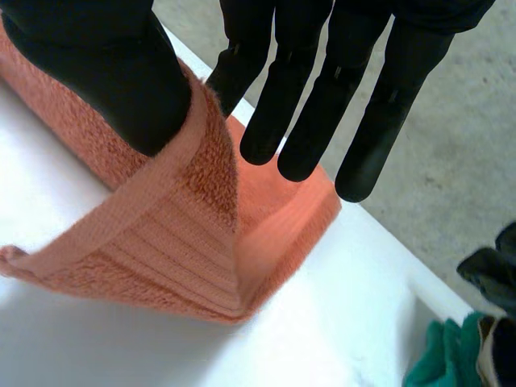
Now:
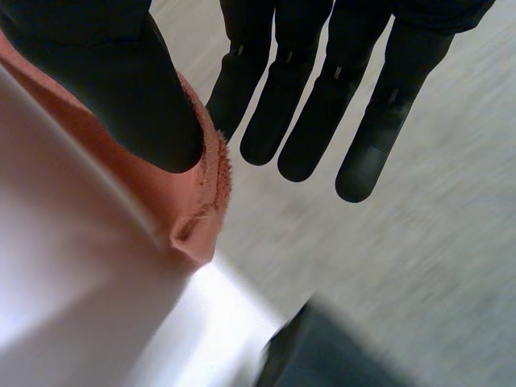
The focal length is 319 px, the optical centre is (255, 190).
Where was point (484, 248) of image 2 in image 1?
out of view
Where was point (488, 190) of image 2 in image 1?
out of view
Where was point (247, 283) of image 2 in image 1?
[392, 229]
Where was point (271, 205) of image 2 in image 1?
[418, 149]
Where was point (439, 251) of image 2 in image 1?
out of view
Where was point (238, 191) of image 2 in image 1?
hidden
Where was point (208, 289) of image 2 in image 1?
[365, 229]
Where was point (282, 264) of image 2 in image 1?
[430, 209]
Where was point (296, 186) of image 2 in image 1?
[447, 127]
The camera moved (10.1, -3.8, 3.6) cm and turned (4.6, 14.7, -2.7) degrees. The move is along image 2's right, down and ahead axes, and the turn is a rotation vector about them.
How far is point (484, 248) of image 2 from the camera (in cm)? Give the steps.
In image 1: out of view, so can't triangulate
Depth by eye ≈ 49.6 cm
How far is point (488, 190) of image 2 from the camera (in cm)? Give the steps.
In image 1: out of view, so can't triangulate
Depth by eye ≈ 48.4 cm
